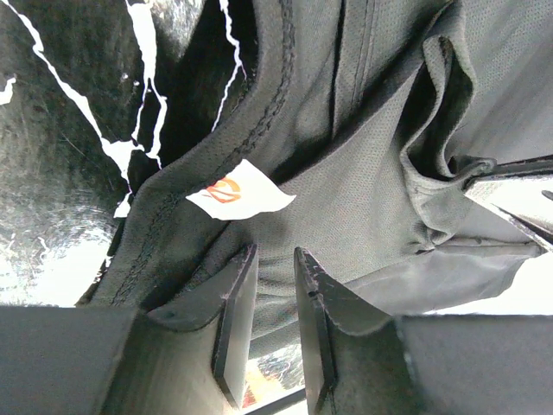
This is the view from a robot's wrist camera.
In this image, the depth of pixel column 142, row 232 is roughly 111 millimeters.
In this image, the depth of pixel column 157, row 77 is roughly 87 millimeters.
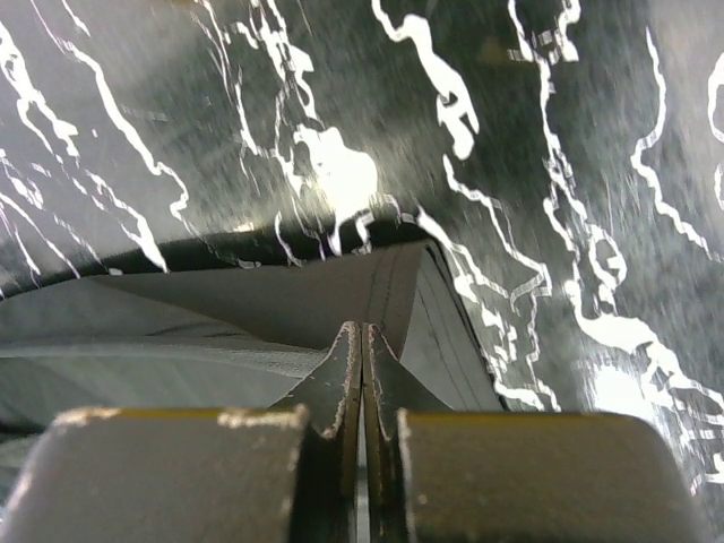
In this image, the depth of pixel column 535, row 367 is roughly 215 millimeters.
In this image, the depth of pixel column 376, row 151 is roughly 184 millimeters.
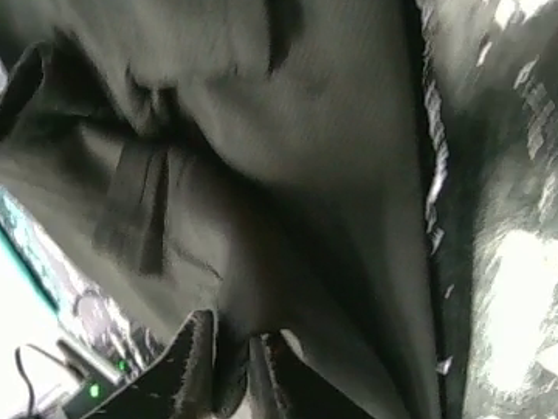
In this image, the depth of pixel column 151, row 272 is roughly 221 millimeters.
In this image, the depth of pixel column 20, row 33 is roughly 238 millimeters.
